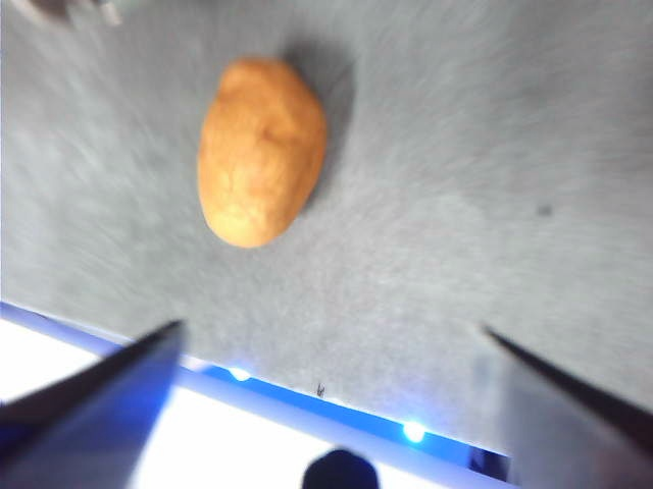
The blue strip lies ahead of the gripper tips, along the gripper axis, by 11.7cm.
As shown by the wrist cam, the gripper reaches the golden-brown potato in aim by moving up.
The left/right displacement of the blue strip relative to the tool tip is 1.5cm to the left.
Relative to where the jaws point in the wrist view, the blue strip is 12.6cm down.
Relative to the camera, the golden-brown potato sits at a depth of 21.2cm.
Measured sideways from the fingers, the position of the golden-brown potato is 3.3cm to the left.
